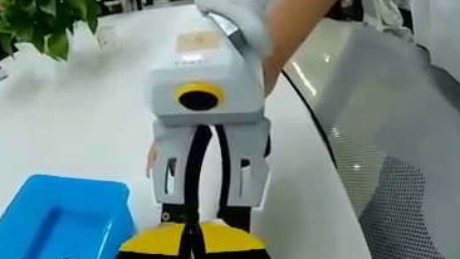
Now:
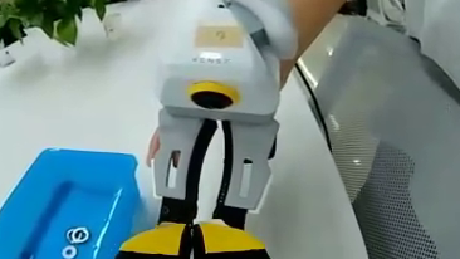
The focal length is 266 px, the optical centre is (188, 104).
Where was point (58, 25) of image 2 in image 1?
[49, 40]
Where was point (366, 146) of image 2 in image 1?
[372, 160]
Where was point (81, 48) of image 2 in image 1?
[73, 62]
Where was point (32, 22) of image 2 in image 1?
[21, 36]
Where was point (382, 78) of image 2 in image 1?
[388, 89]
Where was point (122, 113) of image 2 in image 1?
[114, 132]
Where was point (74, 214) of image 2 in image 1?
[64, 244]
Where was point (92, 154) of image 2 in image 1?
[80, 180]
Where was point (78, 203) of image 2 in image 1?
[68, 232]
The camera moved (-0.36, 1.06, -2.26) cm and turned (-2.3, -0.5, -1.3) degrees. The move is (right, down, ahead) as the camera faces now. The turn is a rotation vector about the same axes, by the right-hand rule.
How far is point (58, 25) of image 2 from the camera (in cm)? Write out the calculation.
In image 1: (49, 40)
Lens distortion: too large to triangulate
Estimated depth ≈ 60.1 cm
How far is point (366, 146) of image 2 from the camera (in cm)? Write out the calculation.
In image 1: (372, 160)
Lens distortion: too large to triangulate
Estimated depth ≈ 29.3 cm
